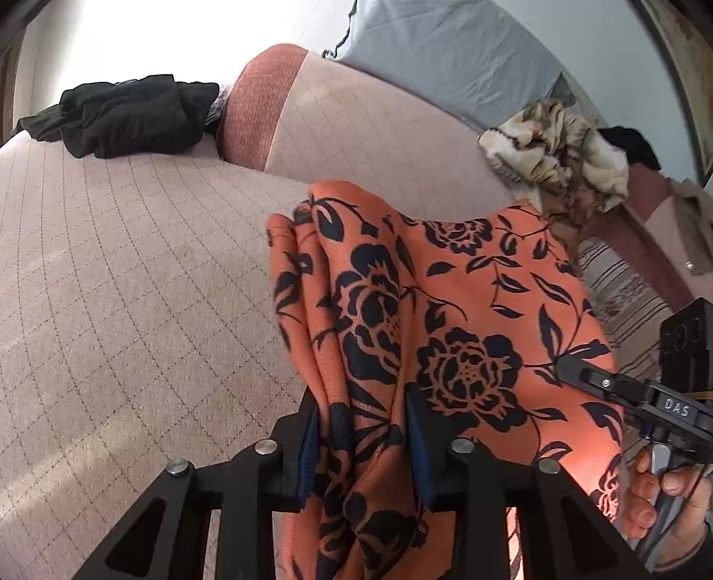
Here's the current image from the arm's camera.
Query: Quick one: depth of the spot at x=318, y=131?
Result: 445 mm.
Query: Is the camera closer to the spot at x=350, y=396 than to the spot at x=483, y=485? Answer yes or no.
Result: No.
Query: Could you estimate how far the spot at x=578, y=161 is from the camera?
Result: 517 mm.
